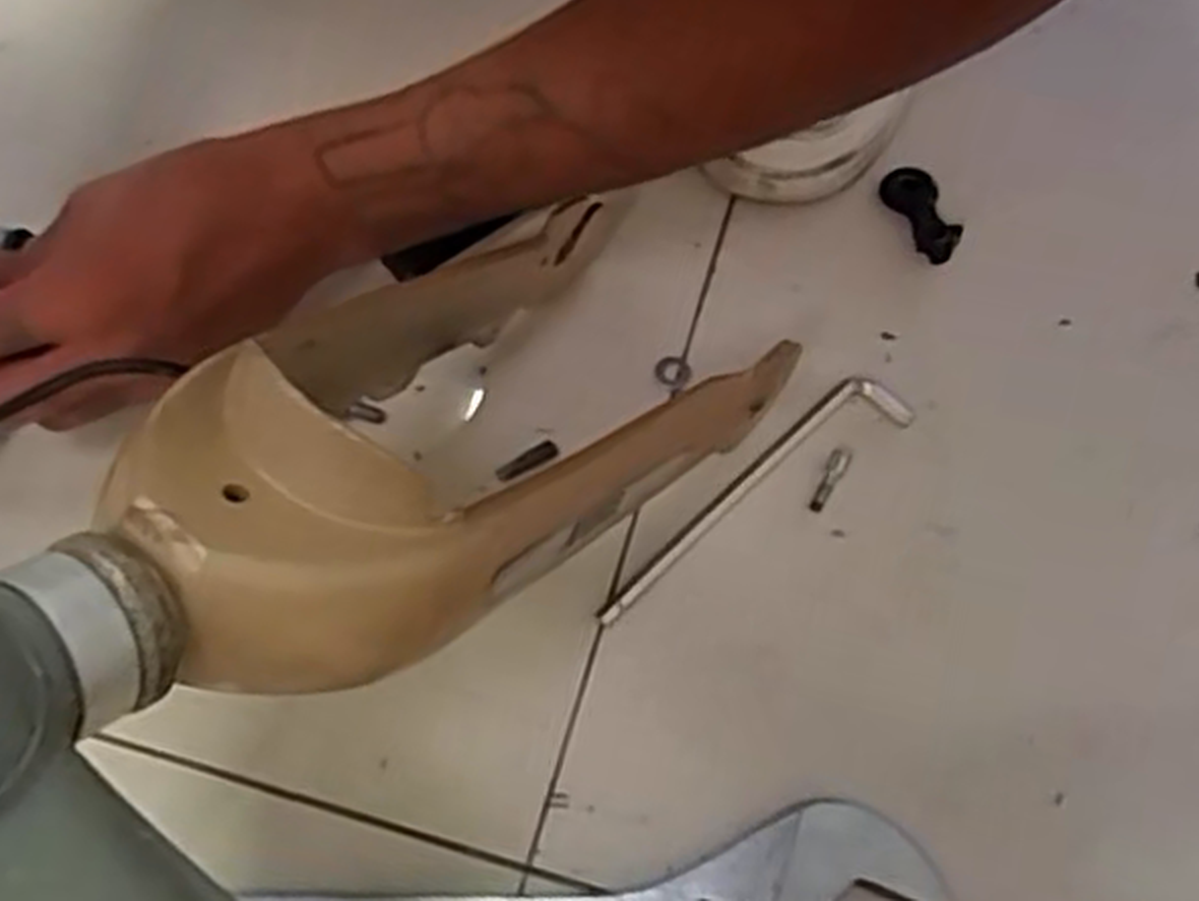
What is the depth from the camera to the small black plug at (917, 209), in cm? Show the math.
Edge pixels: (886, 173), (949, 259)
Real size across the line of sight ≈ 4.3 cm
Size in the image = √((949 - 886)² + (259 - 173)²) = 107 px
Focal length ≈ 1200 px
Depth = focal length · real size / size in the image = 1200 · 4.3 / 107 = 48.2 cm
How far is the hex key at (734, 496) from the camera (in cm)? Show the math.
Edge pixels: (596, 616), (907, 406)
Real size across the line of sight ≈ 13.3 cm
Size in the image = √((907 - 596)² + (616 - 406)²) = 375 px
Depth = focal length · real size / size in the image = 1200 · 13.3 / 375 = 42.6 cm
